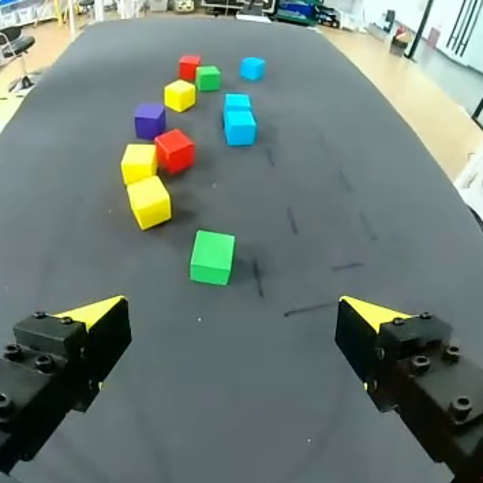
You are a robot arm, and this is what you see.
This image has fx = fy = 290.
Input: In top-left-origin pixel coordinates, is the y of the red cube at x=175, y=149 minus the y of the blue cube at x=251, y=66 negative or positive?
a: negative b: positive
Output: b
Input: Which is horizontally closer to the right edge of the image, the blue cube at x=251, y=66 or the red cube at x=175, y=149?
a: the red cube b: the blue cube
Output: b
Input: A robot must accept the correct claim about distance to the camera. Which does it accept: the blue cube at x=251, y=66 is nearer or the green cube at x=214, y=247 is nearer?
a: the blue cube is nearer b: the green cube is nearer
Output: b
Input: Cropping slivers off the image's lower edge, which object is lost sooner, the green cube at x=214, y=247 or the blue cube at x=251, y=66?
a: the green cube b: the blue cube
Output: a
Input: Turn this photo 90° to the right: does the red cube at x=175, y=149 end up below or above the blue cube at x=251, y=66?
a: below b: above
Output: b
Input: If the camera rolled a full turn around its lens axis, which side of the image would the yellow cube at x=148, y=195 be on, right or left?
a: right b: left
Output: b
